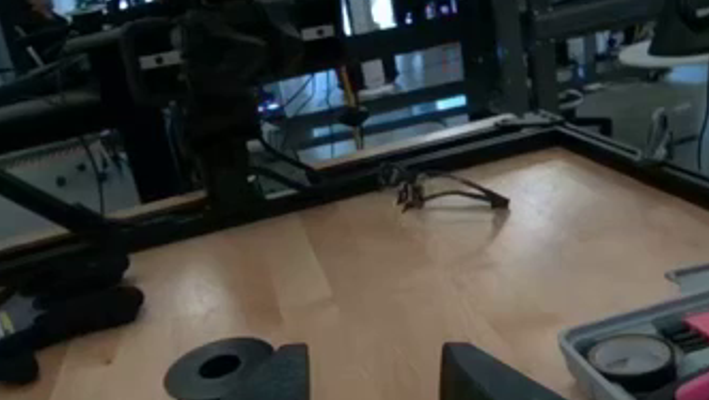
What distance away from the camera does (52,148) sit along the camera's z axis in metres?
1.165

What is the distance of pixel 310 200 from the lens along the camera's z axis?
0.753m

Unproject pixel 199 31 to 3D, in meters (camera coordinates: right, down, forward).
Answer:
(-0.119, -0.128, 0.537)

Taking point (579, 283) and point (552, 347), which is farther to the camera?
point (579, 283)

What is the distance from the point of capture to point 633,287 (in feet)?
1.537

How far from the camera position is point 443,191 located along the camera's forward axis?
2.339ft

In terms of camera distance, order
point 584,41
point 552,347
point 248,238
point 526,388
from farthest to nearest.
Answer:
point 584,41 → point 248,238 → point 552,347 → point 526,388

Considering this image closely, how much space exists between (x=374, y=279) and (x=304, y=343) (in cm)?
9.6

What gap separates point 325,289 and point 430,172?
25.7 centimetres

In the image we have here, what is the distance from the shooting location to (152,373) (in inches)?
18.73

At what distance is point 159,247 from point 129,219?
0.273 feet

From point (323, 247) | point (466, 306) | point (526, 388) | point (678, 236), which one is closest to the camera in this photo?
point (526, 388)

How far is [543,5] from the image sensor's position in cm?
252.1

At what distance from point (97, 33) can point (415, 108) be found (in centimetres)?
226.0

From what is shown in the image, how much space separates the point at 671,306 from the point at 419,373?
14.7 centimetres

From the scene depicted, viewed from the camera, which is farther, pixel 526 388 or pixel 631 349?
pixel 631 349

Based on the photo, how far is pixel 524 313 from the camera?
463 millimetres

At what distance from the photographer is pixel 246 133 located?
73.2cm

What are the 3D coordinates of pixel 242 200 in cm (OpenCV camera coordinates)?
(-12.0, 0.1, 74.2)

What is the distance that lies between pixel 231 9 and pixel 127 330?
270 mm

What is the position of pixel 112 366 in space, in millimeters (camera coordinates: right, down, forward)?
(-178, 122, 493)

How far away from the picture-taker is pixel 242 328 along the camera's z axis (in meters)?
0.516
